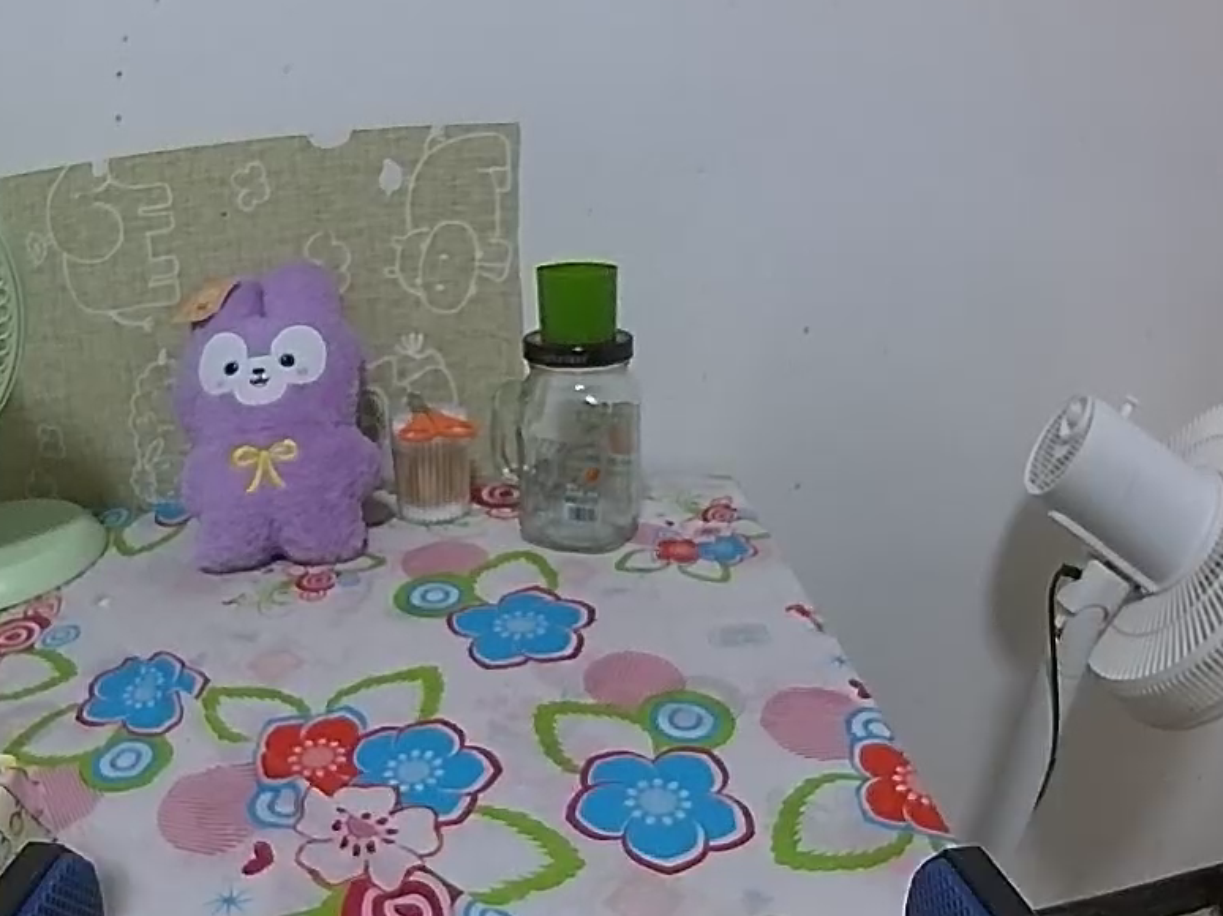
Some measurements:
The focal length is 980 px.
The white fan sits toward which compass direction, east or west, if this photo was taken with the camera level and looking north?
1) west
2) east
2)

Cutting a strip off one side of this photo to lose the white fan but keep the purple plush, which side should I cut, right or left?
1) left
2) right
2)

